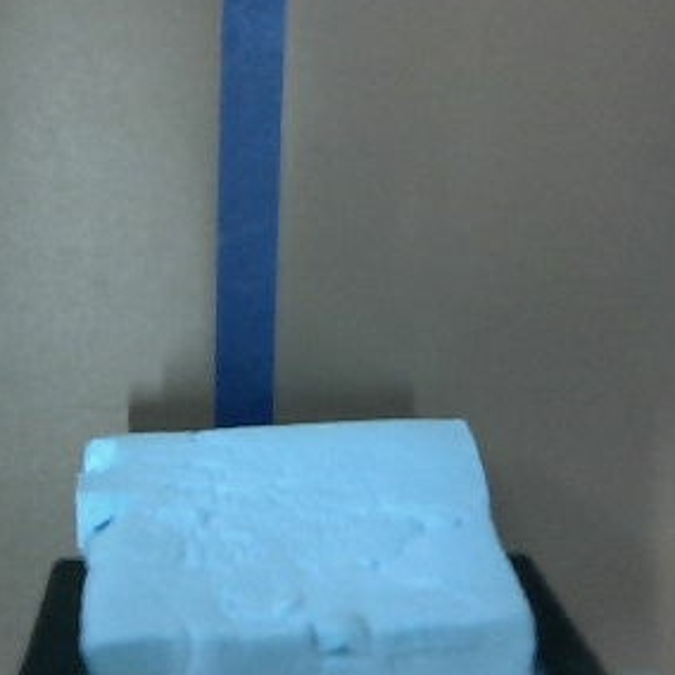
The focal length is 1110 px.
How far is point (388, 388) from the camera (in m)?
0.184
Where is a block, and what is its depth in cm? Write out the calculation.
Location: (307, 616)
Opposite edges: (84, 604), (526, 604)
Size in pixels = 526 - 84 = 442 px
Real size ≈ 5.4 cm
Depth = focal length × real size / size in pixels = 1110 × 5.4 / 442 = 13.6 cm
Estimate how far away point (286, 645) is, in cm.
13.5
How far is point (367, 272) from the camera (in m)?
0.180
